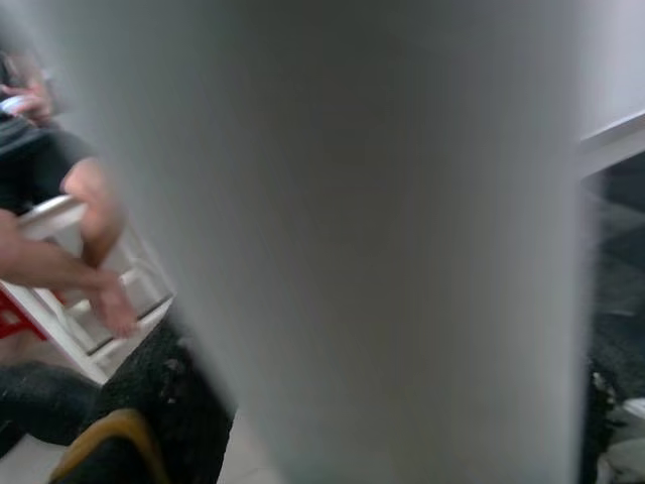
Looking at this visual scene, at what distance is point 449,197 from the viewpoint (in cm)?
4.4

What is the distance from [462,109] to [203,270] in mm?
37

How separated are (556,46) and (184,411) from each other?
0.216 feet

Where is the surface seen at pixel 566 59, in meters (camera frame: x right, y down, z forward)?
(0.026, -0.019, 0.043)

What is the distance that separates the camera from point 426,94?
0.040m

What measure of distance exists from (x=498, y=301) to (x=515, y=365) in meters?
0.010

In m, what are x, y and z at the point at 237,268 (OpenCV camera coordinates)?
(-0.011, 0.004, 0.052)

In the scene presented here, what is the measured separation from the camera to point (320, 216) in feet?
0.148

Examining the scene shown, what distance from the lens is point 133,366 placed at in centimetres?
6.1

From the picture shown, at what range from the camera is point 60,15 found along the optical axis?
0.196 ft

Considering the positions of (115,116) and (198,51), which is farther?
(115,116)

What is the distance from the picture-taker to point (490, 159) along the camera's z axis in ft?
0.143

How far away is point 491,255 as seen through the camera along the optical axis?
0.048m

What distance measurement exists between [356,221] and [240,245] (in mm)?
15

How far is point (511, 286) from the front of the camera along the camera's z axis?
0.163 feet

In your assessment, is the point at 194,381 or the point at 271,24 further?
the point at 194,381

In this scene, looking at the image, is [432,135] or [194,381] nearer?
[432,135]

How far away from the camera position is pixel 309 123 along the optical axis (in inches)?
1.63

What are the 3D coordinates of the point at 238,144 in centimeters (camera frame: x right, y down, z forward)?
(-0.9, -1.0, 4.4)
